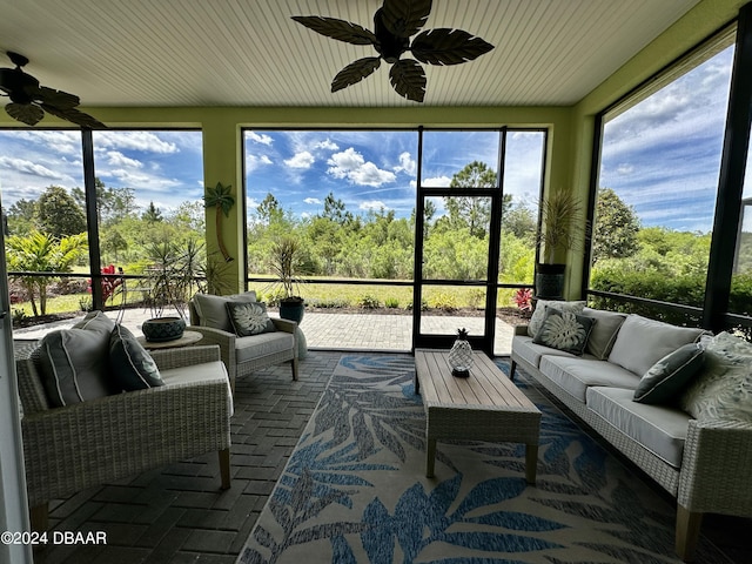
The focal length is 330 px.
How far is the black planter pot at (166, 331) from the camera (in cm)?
275.8
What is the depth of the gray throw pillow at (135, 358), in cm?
173.1
